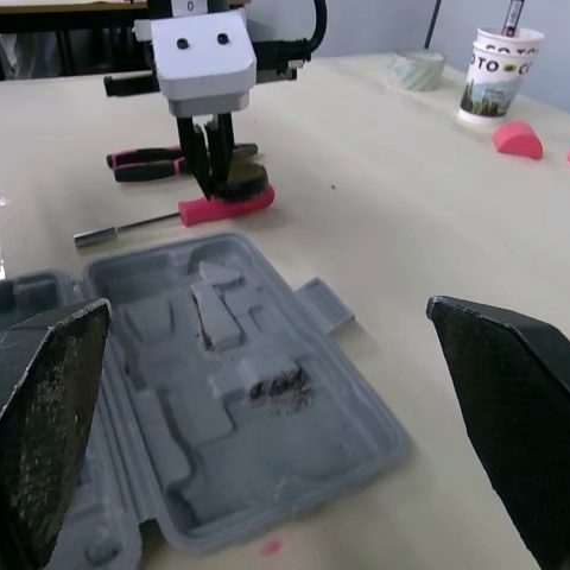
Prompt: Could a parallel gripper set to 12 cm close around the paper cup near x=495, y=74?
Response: yes

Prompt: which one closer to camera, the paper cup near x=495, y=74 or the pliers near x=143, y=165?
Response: the pliers

